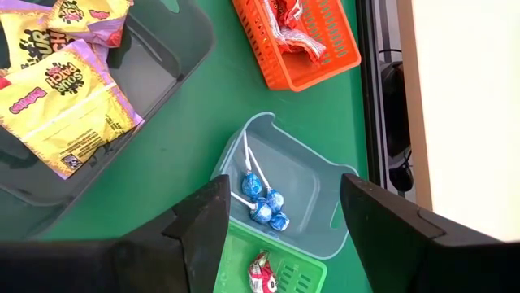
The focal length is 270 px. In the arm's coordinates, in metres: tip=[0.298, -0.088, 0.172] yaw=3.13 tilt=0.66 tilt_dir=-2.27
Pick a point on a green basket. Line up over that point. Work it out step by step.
Green basket: pixel (304, 273)
Where the gripper would land: (192, 184)
Gap right in the image ~ 0.113 m
Gap up in the image ~ -0.093 m
Image right, in the arm's axes = (cos(yaw), sin(yaw)) = (cos(3.13), sin(3.13)) = (-1.000, 0.012)
Image up, in the arm's axes = (-sin(yaw), cos(yaw)) = (-0.012, -1.000)
Move = gap right * image right + gap up * image up = 0.113 * (-1.000, 0.012) + (-0.093) * (-0.012, -1.000) = (-0.112, 0.094) m
Goal = tip + move = (0.298, -0.088) + (-0.112, 0.094) = (0.186, 0.006) m
Distance to move = sqrt((-0.112)**2 + 0.094**2) = 0.146 m
Lined up to begin with (within 0.02 m)? 0.146 >= 0.02, so no
